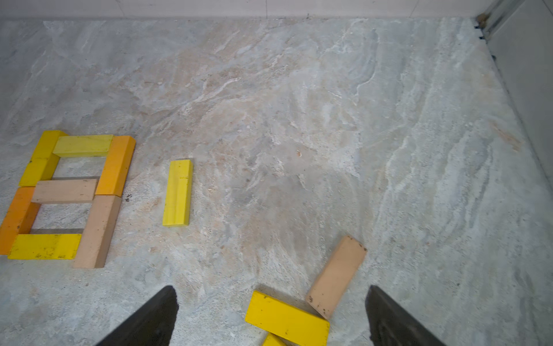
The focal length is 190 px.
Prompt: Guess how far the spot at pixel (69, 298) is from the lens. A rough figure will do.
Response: About 10 inches

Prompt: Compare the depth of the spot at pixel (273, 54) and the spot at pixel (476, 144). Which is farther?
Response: The spot at pixel (273, 54)

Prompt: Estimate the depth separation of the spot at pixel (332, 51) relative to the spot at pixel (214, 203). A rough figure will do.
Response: About 4 inches

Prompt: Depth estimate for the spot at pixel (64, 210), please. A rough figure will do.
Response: About 11 inches

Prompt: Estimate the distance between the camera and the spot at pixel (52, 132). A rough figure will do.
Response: About 13 inches

